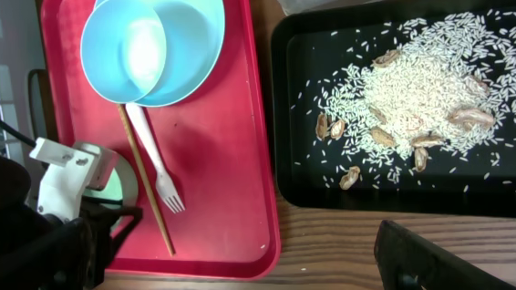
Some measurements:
1. how much further forward from the gripper tips to the shallow black tray at x=307, y=51
9.7 inches
2. How far left or right should I steer the arm to line up with the shallow black tray at x=307, y=51?
3.0 inches right
3. Using the camera on my hand, how far up or down is the shallow black tray at x=307, y=51 from where I point?
0.5 inches up
